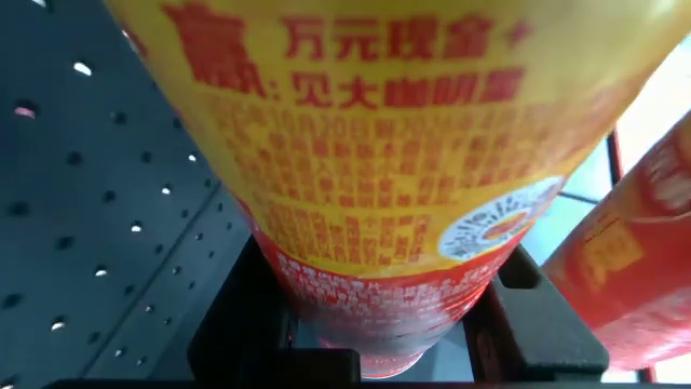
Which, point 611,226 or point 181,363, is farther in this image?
point 181,363

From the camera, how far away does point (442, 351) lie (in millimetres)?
226

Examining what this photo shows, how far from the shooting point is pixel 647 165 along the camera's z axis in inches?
5.29

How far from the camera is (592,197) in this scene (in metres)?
0.318

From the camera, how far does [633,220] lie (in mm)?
137

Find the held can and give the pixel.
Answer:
(377, 195)

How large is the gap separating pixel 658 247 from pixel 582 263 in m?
0.034

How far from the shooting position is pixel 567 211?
0.305 meters

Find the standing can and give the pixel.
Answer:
[637, 259]

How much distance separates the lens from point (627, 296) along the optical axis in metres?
0.145

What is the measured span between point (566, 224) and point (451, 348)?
155 millimetres

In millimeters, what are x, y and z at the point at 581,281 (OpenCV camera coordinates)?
(108, 36, 161)

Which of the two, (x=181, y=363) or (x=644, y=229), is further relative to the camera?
(x=181, y=363)

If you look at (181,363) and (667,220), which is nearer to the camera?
(667,220)

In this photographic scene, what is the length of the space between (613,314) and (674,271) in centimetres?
3.5

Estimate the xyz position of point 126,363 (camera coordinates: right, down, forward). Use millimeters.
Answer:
(-121, 89, 193)

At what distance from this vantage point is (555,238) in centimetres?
28.6

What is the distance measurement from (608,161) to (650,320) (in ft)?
0.827

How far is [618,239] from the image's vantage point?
0.143 m
